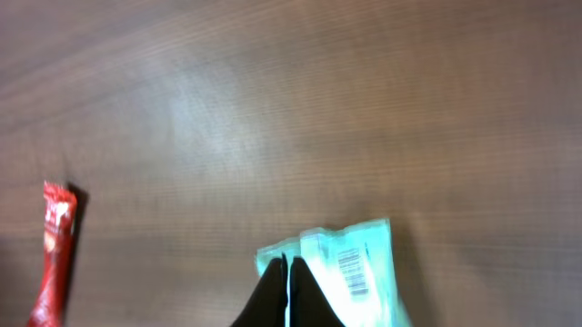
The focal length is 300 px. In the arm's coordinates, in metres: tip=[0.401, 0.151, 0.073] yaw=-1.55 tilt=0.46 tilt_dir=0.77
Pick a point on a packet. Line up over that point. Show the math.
Packet: pixel (346, 254)
Spot straight below the gripper: (335, 208)
Gap right in the picture ≈ 0.010 m
Gap up in the picture ≈ -0.020 m
Picture right, in the arm's axes = (cos(yaw), sin(yaw)) = (cos(-1.55), sin(-1.55)) = (0.021, -1.000)
Picture up, in the arm's axes = (-sin(yaw), cos(yaw)) = (1.000, 0.021)
Move = gap right * picture right + gap up * picture up = 0.010 * (0.021, -1.000) + (-0.020) * (1.000, 0.021) = (-0.020, -0.010) m
New position = tip + move = (0.401, 0.151) + (-0.020, -0.010) = (0.381, 0.141) m
Length of the move = sqrt((-0.020)^2 + (-0.010)^2) = 0.022 m
Lined up to begin with (within 0.02 m)? 0.022 >= 0.02, so no
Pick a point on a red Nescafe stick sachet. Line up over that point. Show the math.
Red Nescafe stick sachet: pixel (61, 201)
Spot straight below the gripper: (335, 208)
Gap right in the picture ≈ -0.228 m
Gap up in the picture ≈ -0.013 m (as if seen from straight overhead; perspective puts the point's pixel above the landing spot)
Picture right, in the arm's axes = (cos(yaw), sin(yaw)) = (cos(-1.55), sin(-1.55)) = (0.021, -1.000)
Picture up, in the arm's axes = (-sin(yaw), cos(yaw)) = (1.000, 0.021)
Move = gap right * picture right + gap up * picture up = -0.228 * (0.021, -1.000) + (-0.013) * (1.000, 0.021) = (-0.018, 0.228) m
New position = tip + move = (0.401, 0.151) + (-0.018, 0.228) = (0.383, 0.379) m
Length of the move = sqrt((-0.018)^2 + 0.228^2) = 0.229 m
Lined up to begin with (within 0.02 m)? 0.229 >= 0.02, so no
